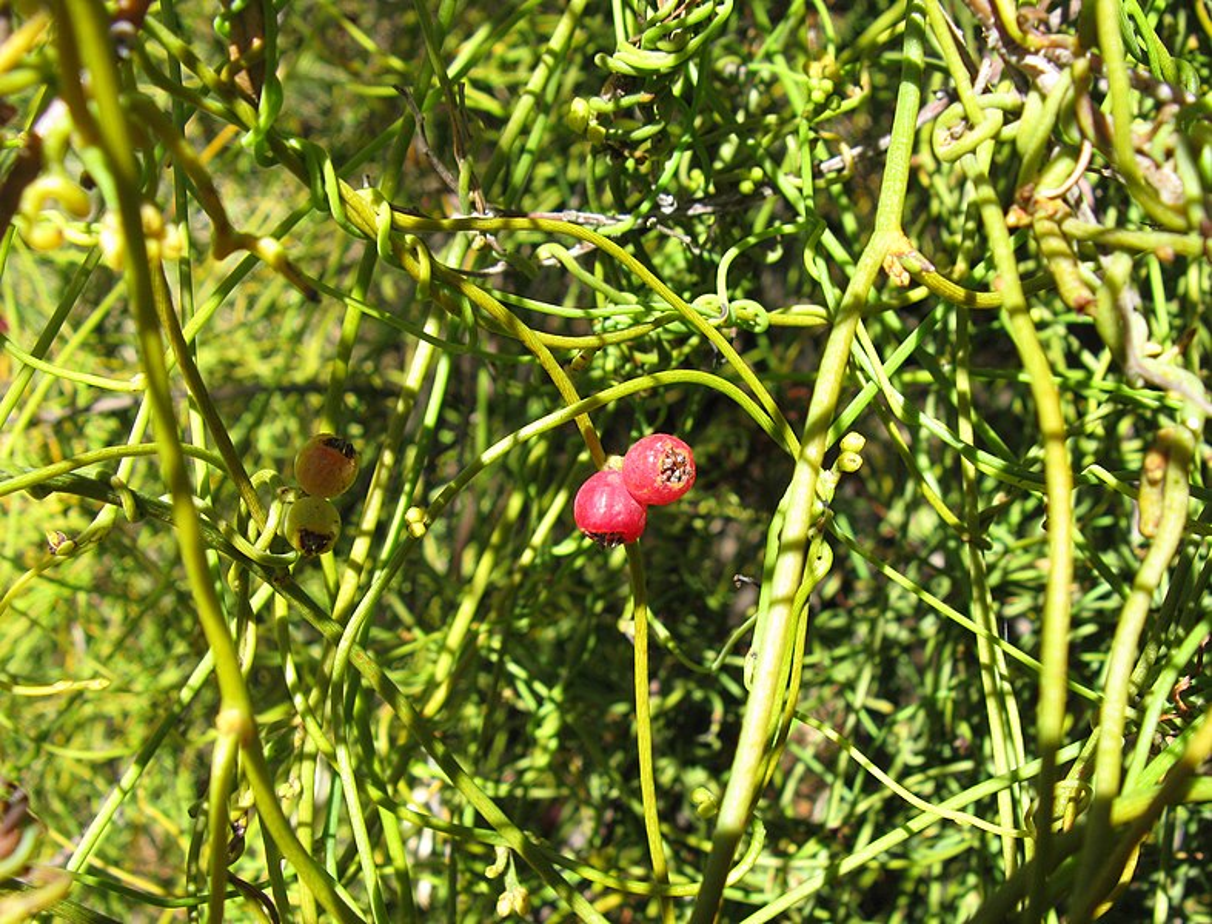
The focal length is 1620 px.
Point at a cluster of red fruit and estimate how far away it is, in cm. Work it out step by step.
Position in the image: (633, 488)
Edge pixels: (582, 532), (687, 445)
Apparent span = √((687 - 582)² + (532 - 445)²) = 136 px
Physical span ≈ 1.2 cm
Distance from the camera = focal length · physical span / apparent span = 1620 · 1.2 / 136 = 14.3 cm
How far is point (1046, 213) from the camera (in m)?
0.12
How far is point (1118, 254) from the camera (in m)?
0.12
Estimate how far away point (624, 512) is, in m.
0.14
